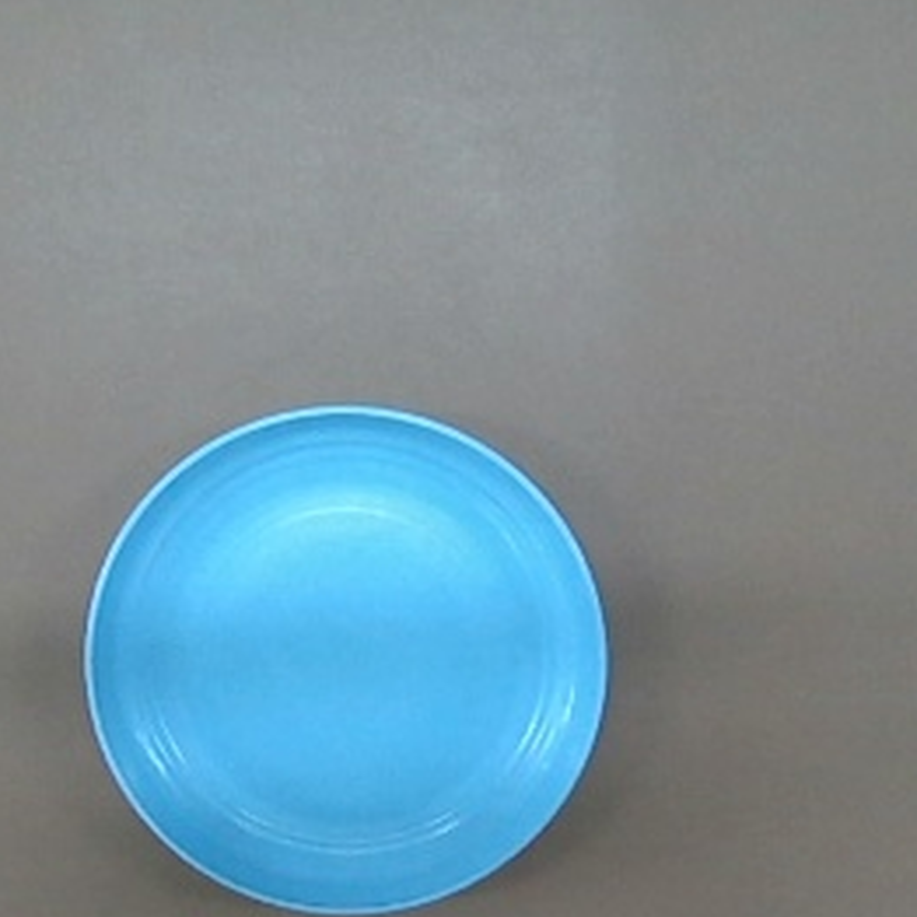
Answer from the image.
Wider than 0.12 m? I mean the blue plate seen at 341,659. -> Yes
